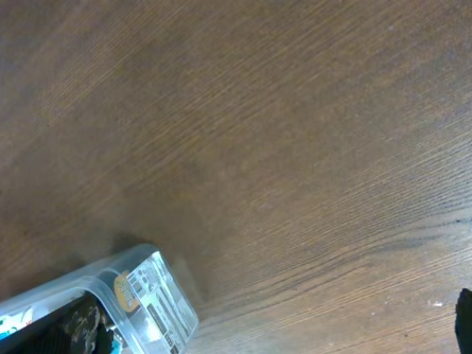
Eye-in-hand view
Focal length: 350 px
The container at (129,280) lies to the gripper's left.
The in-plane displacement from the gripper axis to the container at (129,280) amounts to 11.5 cm to the left and 12.0 cm down.
